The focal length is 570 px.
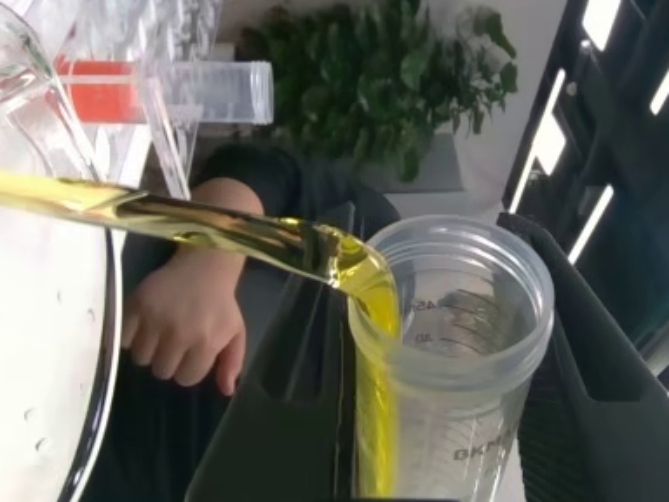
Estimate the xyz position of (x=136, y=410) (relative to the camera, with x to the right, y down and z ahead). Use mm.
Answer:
(-204, 166, 607)

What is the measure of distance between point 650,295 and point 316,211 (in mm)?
4407

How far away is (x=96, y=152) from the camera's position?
0.36 m

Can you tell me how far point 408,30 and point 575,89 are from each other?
3267 millimetres

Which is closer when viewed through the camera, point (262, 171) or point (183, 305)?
point (183, 305)

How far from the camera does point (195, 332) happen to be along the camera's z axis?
20.09 inches

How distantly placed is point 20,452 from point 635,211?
16.485 feet

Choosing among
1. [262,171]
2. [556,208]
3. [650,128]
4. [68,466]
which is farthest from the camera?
[556,208]

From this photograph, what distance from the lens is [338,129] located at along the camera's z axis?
9.822 ft

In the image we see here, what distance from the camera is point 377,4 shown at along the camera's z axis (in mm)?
2834

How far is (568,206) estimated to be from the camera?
18.172 feet

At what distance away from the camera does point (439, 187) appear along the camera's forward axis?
11.479 ft

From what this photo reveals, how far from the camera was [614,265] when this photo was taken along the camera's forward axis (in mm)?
4794

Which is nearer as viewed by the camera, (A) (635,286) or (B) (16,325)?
(B) (16,325)

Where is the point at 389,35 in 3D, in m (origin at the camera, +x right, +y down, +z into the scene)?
(0.278, -1.071, 2.809)

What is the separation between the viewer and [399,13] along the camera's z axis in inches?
109.99

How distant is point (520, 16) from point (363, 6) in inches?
34.32

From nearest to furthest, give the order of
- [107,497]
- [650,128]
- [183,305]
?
1. [183,305]
2. [107,497]
3. [650,128]

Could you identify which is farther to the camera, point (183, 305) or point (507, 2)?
point (507, 2)

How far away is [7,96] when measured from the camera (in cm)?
27.6

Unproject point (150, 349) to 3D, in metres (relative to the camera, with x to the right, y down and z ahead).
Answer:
(-0.157, 0.085, 0.503)

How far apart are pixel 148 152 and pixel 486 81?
2.97 metres

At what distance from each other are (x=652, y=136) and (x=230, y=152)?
448.1 cm
